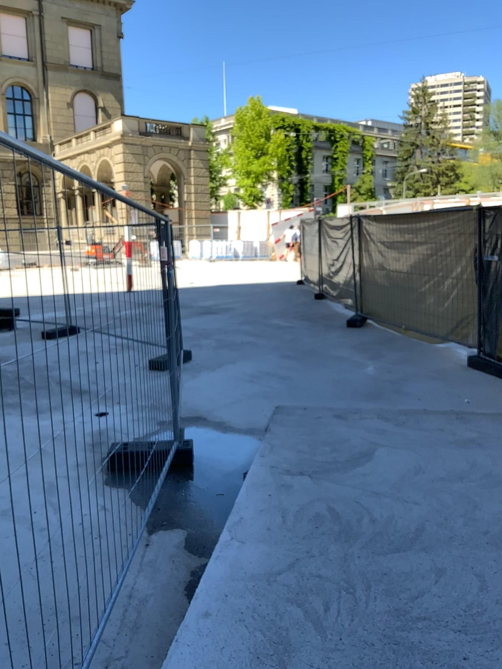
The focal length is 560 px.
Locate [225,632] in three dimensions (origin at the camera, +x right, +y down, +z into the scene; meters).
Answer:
(-0.11, 1.21, 2.26)

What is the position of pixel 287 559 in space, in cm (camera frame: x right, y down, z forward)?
(18, 113, 282)

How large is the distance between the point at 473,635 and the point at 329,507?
124 centimetres

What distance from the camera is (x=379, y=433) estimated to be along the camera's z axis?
4770mm

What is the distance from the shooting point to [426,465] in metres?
4.07

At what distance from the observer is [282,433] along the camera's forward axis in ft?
16.0

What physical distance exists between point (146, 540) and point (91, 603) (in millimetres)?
683

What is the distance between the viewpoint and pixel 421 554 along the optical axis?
2.85 metres

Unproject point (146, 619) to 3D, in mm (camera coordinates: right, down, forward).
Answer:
(-499, 1357, 2664)

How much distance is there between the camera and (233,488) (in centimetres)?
403

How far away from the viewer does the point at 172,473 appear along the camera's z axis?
4332 millimetres

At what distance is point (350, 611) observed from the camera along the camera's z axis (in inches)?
94.3

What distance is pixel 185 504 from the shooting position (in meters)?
3.84

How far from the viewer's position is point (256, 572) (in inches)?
106
